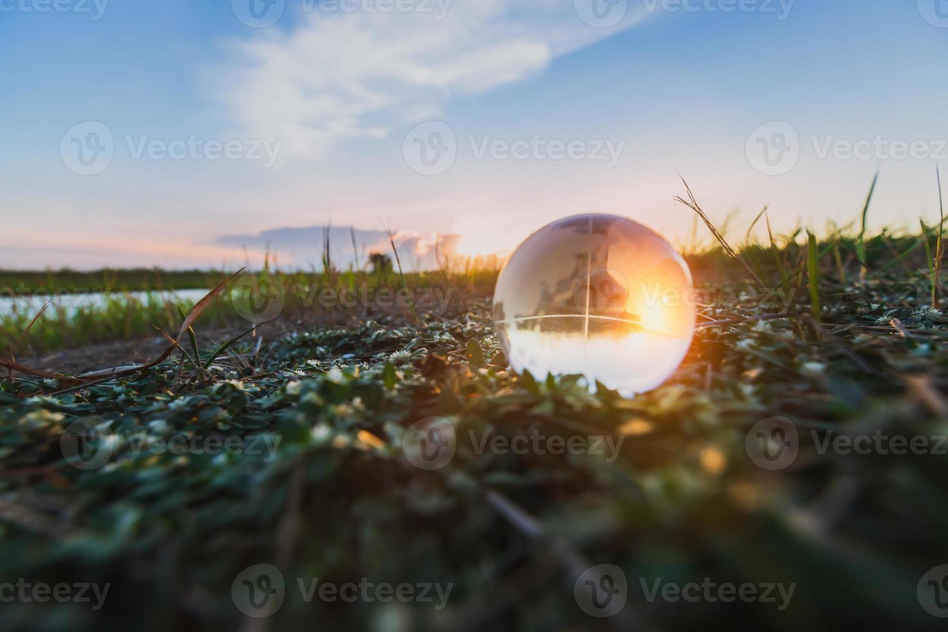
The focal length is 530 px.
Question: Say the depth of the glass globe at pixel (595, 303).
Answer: Roughly 8.5 in from the viewpoint.

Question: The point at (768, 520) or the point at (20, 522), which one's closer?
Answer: That's the point at (768, 520).

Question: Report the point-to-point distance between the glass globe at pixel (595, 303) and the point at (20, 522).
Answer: Around 7.5 in.

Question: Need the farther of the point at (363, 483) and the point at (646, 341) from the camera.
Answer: The point at (646, 341) sits farther back.

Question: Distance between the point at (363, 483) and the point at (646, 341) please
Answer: I'd say 4.8 in.

